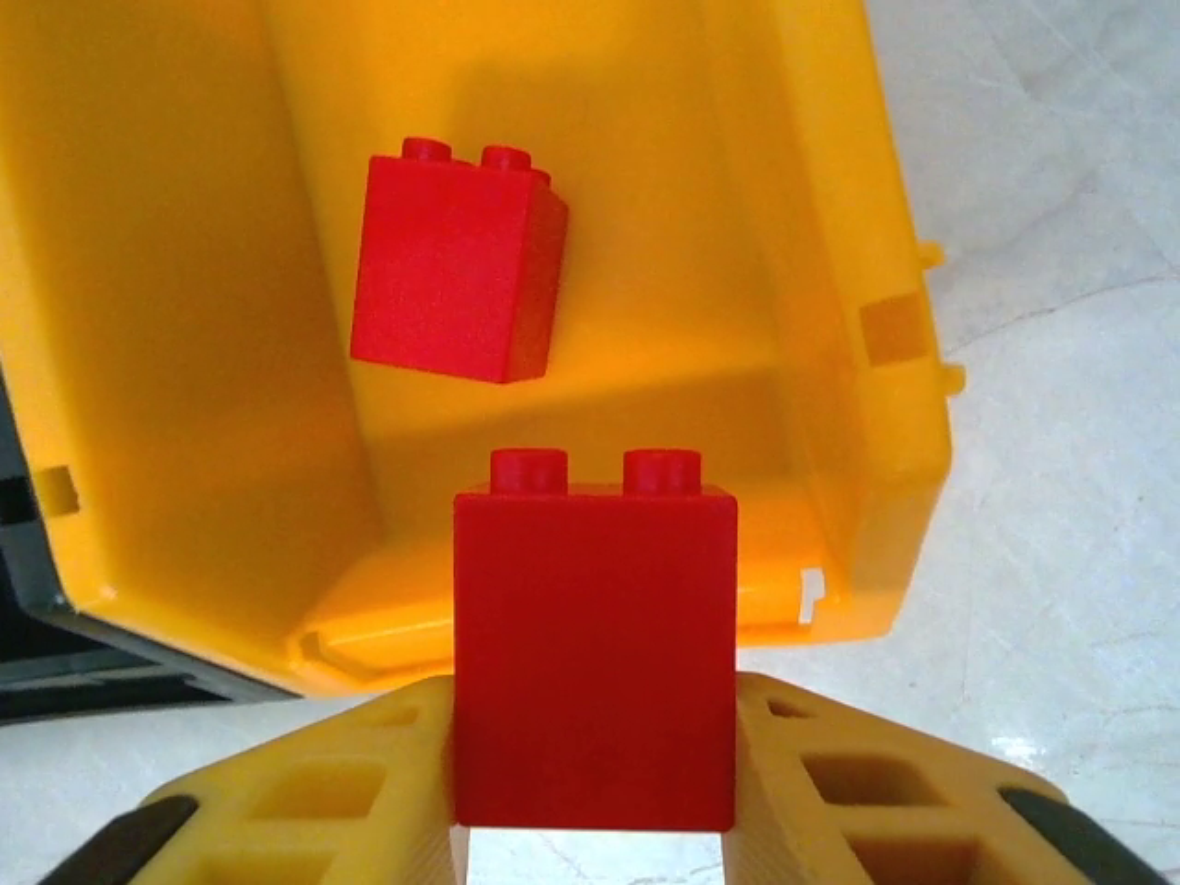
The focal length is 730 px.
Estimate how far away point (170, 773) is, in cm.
20.9
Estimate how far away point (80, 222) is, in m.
0.108
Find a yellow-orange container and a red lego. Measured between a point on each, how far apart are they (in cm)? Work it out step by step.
Yellow-orange container: at (255, 524), depth ≈ 13.4 cm
Red lego: at (596, 590), depth ≈ 7.9 cm
Difference in the image plane ≈ 6.2 cm
Depth difference = 13.4 - 7.9 = 5.5 cm
Distance = sqrt(difference in the image plane^2 + depth difference^2) = sqrt(6.2^2 + 5.5^2) = 8.3 cm
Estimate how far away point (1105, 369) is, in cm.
14.6
